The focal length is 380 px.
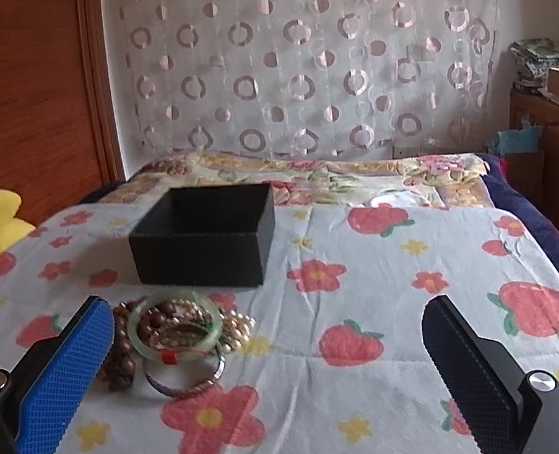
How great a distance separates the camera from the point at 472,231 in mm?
411

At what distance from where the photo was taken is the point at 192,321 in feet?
0.929

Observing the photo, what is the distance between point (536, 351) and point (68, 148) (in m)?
1.383

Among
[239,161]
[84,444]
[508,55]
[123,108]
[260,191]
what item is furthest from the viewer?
[123,108]

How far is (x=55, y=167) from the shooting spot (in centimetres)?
111.9

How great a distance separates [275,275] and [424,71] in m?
1.977

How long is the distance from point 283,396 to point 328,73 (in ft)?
6.725

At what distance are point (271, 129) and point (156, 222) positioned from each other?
1.895 meters

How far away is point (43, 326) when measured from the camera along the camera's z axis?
0.307 m

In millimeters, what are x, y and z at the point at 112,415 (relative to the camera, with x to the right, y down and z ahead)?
(-114, 134, 225)

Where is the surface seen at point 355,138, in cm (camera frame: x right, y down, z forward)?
(44.6, -51.6, 217.0)

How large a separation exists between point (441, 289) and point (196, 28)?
2154mm

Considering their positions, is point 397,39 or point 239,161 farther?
point 397,39

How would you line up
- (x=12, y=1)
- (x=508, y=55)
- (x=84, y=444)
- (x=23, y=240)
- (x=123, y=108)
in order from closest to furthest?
(x=84, y=444)
(x=23, y=240)
(x=12, y=1)
(x=508, y=55)
(x=123, y=108)

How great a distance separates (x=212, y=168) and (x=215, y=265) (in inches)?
46.29

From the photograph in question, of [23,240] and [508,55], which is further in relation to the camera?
[508,55]

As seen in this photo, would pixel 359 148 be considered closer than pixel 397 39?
No

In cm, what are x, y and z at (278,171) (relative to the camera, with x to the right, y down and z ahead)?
(-0.2, -21.9, 148.5)

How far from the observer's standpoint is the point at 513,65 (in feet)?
5.909

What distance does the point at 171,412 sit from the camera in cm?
23.1

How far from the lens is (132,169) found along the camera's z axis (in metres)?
2.437

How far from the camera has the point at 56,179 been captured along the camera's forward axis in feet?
3.698

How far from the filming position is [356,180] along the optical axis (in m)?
1.330
